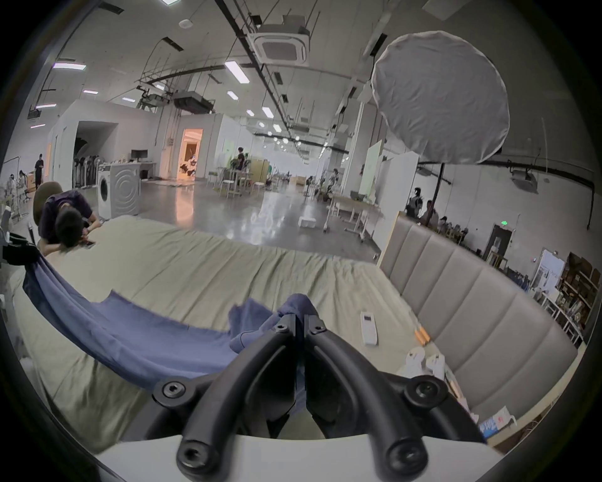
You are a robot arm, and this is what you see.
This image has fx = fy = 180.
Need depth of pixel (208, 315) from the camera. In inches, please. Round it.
roughly 18 inches
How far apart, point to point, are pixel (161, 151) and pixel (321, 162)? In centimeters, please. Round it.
roughly 661 centimeters
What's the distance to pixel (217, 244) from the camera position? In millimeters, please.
roughly 904 millimeters
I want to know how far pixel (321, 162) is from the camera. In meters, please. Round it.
roughly 6.76 meters
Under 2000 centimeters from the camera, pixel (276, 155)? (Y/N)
Y
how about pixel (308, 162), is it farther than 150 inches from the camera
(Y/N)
Y
